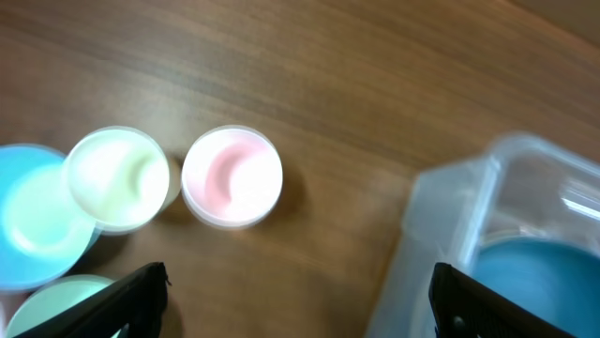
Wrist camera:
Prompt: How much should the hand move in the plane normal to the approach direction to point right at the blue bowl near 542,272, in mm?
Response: right 242 / down 153

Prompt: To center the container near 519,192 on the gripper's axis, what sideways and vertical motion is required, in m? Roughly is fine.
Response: right 0.26 / down 0.11

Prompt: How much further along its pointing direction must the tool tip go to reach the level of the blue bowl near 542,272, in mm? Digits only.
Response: 155

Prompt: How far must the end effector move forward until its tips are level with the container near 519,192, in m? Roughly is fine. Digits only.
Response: 0.24

